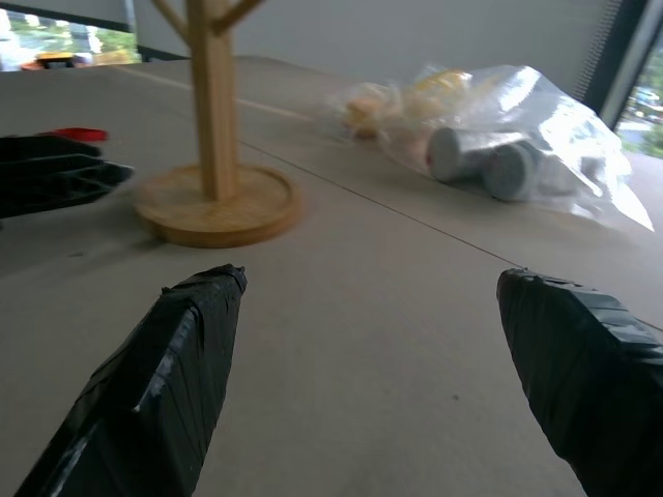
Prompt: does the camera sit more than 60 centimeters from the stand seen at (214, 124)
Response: no

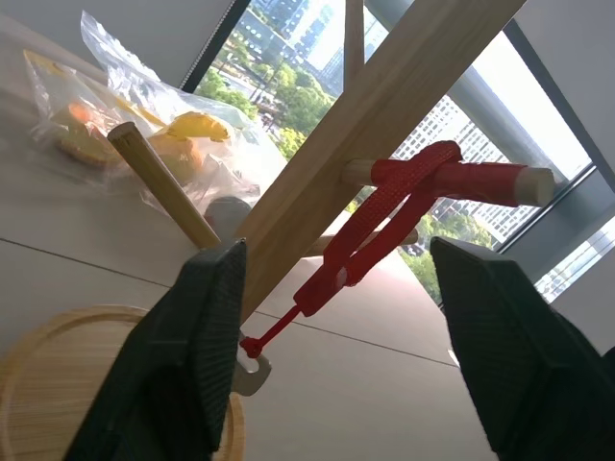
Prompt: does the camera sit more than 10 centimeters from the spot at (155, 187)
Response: yes

